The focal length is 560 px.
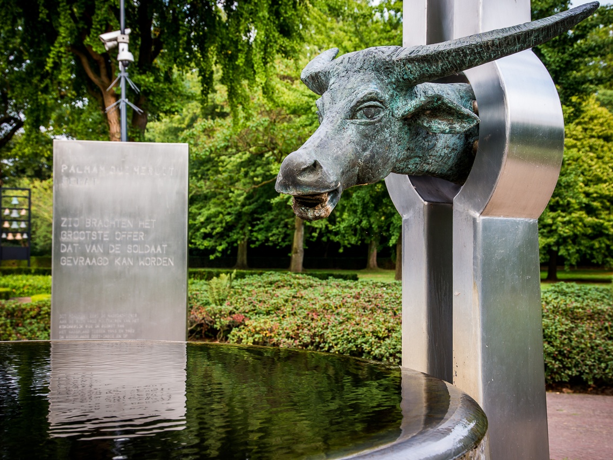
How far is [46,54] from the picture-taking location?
13.4 metres

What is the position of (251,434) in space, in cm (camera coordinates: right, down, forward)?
(-13, 50, 137)

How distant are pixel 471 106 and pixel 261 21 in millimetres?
10523

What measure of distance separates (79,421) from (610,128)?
103 feet

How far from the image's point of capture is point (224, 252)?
4344cm

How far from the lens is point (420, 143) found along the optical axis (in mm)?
2364

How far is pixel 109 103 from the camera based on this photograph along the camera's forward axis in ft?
42.9

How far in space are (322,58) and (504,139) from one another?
0.85m

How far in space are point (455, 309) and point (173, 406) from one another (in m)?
1.31

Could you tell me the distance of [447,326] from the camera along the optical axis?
2.75m

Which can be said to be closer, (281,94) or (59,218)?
(59,218)

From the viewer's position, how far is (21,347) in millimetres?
2794

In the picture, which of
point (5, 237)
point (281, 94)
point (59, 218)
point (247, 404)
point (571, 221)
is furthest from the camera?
point (5, 237)

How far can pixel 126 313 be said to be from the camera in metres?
7.75

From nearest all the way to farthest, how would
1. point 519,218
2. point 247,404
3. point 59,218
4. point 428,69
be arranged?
1. point 247,404
2. point 428,69
3. point 519,218
4. point 59,218

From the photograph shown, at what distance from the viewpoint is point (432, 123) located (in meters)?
2.20

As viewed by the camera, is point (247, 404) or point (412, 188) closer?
point (247, 404)

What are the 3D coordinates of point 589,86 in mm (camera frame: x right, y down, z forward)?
(7417, -3743, 14660)

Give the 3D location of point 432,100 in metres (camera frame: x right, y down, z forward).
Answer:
(0.48, -0.49, 2.15)

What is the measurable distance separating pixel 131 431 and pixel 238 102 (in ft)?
43.2

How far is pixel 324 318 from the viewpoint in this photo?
26.9ft

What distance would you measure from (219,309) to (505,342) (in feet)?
26.4
